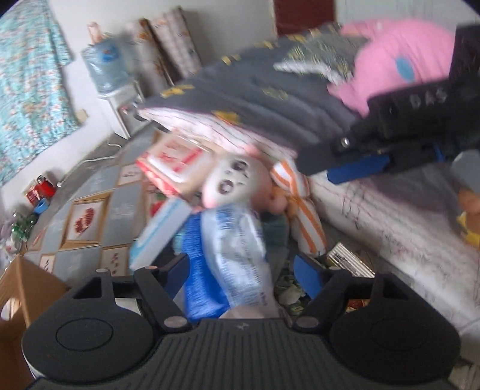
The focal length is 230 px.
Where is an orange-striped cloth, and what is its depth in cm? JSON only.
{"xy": [307, 230], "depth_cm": 24.8}
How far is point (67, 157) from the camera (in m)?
1.293
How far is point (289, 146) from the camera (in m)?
0.314
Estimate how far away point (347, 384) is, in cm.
3.5
